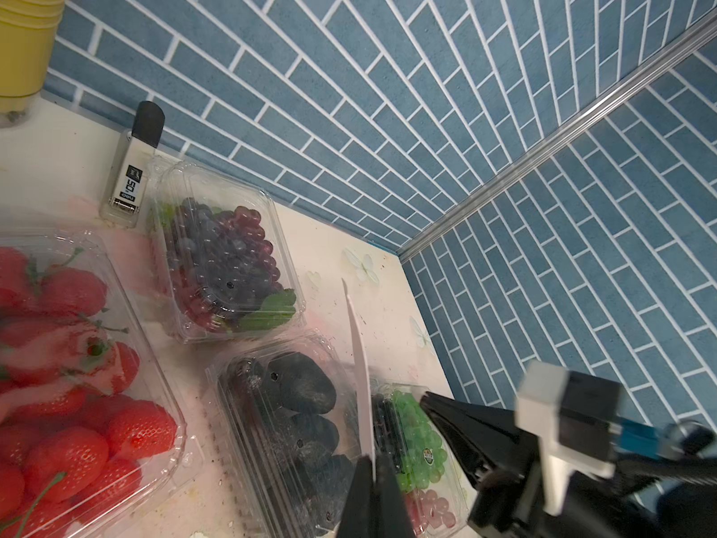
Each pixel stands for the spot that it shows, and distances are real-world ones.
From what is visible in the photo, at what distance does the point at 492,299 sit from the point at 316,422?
1.870 ft

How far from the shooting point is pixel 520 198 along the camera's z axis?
2.401 feet

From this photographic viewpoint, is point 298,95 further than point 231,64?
Yes

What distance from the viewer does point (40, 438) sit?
0.18 meters

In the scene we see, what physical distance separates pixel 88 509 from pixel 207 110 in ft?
1.46

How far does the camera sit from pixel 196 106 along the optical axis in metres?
0.45

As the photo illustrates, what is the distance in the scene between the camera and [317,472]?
292 millimetres

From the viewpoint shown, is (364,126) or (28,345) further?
(364,126)

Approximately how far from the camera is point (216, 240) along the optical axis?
0.32 m

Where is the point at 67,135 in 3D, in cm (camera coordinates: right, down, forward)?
(-32.2, -13.9, 36.3)

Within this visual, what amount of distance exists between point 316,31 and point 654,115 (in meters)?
0.66

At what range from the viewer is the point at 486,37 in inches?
18.70

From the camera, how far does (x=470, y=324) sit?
771mm

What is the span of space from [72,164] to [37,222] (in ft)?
0.28

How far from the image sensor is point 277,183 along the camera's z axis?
0.60 meters

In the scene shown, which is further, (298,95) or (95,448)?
(298,95)

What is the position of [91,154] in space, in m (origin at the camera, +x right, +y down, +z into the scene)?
(-0.305, -0.123, 0.370)
